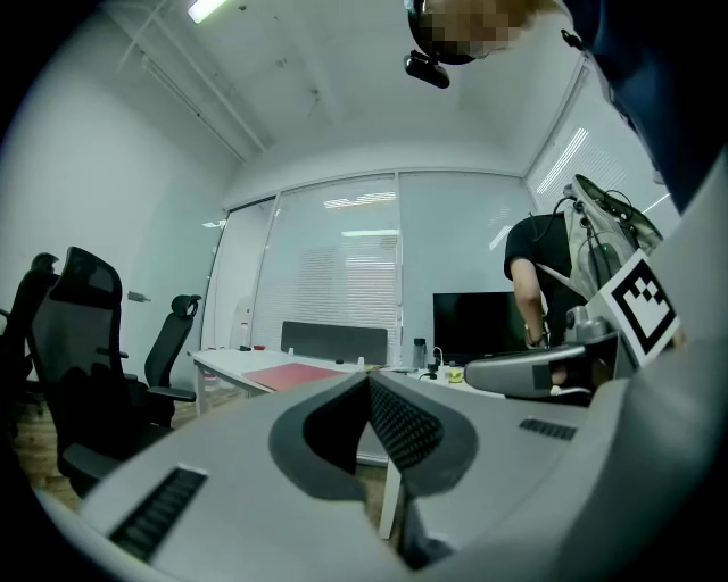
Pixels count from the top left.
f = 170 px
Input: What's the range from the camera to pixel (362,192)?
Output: Somewhere near 57.4 inches.
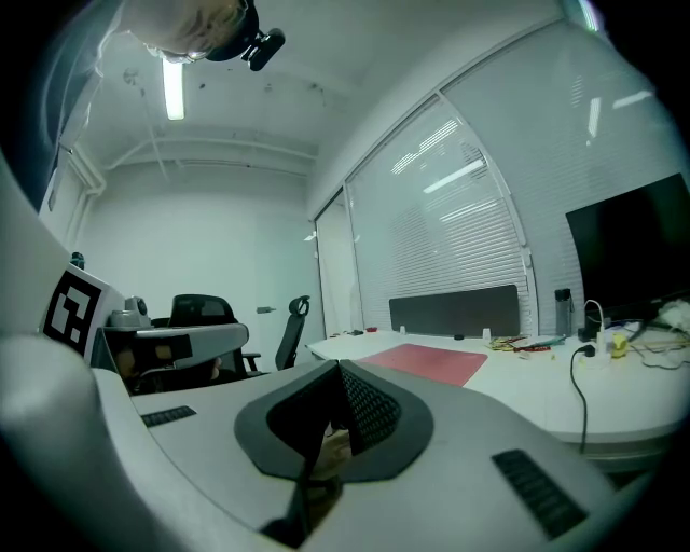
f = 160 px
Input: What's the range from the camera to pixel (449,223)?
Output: Somewhere near 32.4 inches.
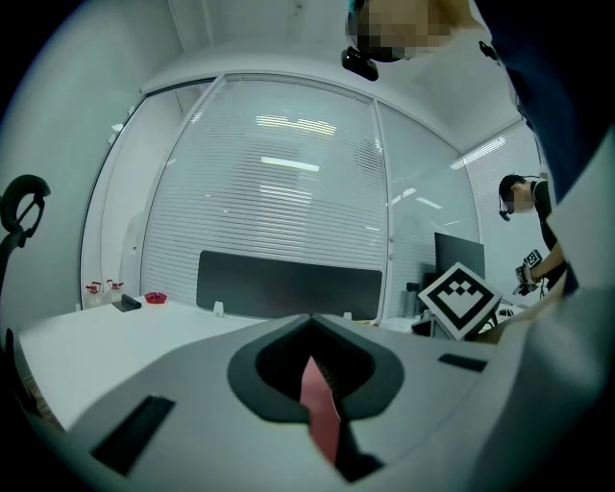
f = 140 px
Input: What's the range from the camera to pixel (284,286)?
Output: Somewhere near 22.0 inches.
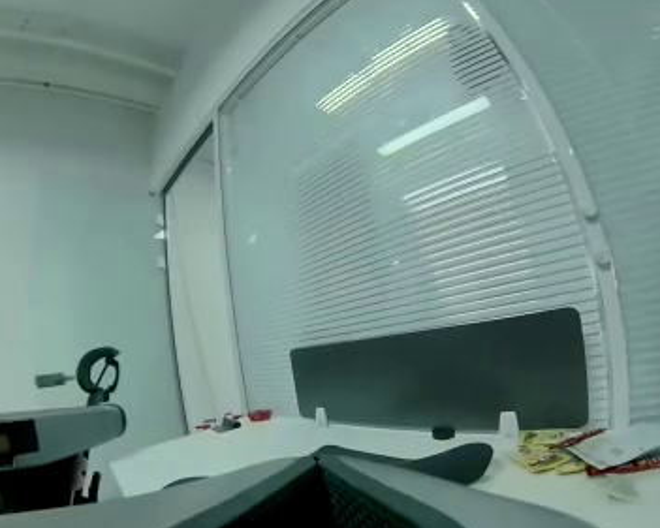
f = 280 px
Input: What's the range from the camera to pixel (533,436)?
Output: Somewhere near 16.6 inches.
